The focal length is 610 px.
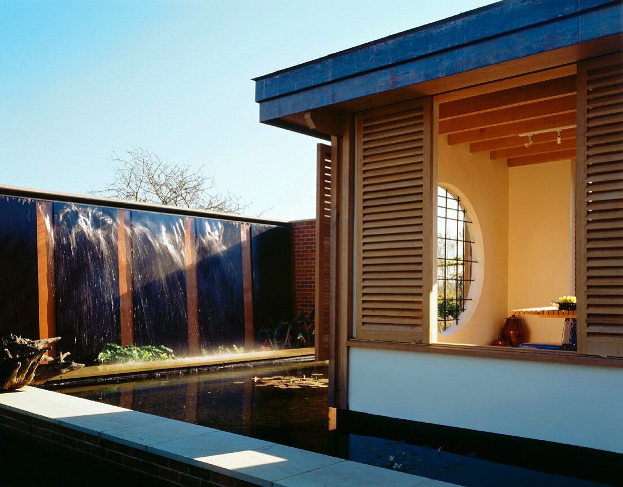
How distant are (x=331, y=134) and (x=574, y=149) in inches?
147

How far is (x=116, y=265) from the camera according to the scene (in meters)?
8.75

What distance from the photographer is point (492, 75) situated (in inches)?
166

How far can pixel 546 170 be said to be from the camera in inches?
322

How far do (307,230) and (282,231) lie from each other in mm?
480

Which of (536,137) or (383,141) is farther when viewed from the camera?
(536,137)

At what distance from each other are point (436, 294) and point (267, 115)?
2034 millimetres

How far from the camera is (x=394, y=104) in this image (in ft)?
16.2

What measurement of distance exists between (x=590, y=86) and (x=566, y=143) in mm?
3597

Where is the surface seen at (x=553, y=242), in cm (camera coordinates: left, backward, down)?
(-319, -806, -2)

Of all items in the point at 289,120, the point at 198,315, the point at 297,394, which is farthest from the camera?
the point at 198,315

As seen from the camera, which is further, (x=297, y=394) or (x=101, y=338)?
(x=101, y=338)

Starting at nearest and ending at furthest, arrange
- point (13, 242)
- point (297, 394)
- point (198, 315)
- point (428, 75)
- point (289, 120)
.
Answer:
point (428, 75)
point (289, 120)
point (297, 394)
point (13, 242)
point (198, 315)

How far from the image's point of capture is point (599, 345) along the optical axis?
3746mm

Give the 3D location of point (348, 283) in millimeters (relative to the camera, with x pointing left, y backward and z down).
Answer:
(-309, -5161, 338)

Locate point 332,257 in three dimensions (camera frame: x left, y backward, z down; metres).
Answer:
(-0.18, -5.27, 0.12)

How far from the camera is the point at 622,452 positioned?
364cm

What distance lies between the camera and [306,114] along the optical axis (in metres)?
4.98

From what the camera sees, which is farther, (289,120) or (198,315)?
(198,315)

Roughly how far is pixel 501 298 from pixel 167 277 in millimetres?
4900

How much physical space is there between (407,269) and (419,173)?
750 millimetres

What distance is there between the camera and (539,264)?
8.19 metres

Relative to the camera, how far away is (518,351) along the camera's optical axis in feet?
13.6
